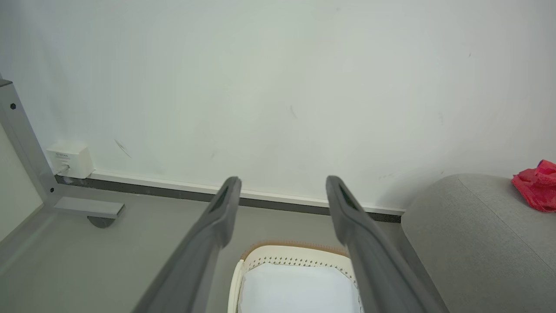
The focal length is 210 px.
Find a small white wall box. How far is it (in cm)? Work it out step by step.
Pixel: (70, 158)
Edge pixels: (63, 140), (81, 178)
Span in the image = √((81 − 63)² + (178 − 140)²) = 42 px
Real span ≈ 12.0 cm
Depth = focal length × real span / span in the image = 210 × 12.0 / 42 = 60.0 cm
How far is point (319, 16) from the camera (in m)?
0.462
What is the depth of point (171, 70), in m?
0.511
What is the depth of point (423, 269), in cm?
57.4
